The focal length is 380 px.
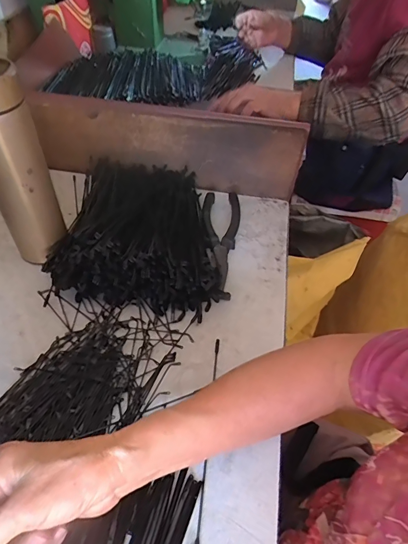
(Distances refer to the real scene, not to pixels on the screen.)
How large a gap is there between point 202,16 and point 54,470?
0.941 m

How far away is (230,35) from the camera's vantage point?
1017 millimetres

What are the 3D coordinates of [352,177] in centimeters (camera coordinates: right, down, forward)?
(36.8, -23.5, 94.4)

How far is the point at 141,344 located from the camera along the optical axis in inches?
15.97

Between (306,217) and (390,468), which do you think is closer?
(390,468)

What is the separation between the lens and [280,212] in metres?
0.560

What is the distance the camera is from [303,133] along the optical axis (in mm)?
501

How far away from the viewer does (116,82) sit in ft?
2.490

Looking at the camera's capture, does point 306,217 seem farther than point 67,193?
Yes

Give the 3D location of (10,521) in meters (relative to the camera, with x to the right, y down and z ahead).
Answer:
(-0.114, 0.147, 0.223)

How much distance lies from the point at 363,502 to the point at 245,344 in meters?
0.186

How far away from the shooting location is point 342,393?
0.314m

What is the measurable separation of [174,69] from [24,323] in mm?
644

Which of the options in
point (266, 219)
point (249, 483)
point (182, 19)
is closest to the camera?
point (249, 483)

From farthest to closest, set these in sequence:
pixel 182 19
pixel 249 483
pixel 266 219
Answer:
1. pixel 182 19
2. pixel 266 219
3. pixel 249 483

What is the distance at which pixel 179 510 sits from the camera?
1.017 feet

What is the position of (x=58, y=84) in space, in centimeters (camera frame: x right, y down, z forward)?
(-28.7, -37.0, 74.7)

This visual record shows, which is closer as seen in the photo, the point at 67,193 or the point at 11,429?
the point at 11,429

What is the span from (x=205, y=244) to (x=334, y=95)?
1.292 feet

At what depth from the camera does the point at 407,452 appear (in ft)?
0.840

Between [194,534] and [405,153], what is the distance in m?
0.930

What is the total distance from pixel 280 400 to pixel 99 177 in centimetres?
40.9

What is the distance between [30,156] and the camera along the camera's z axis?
391 mm
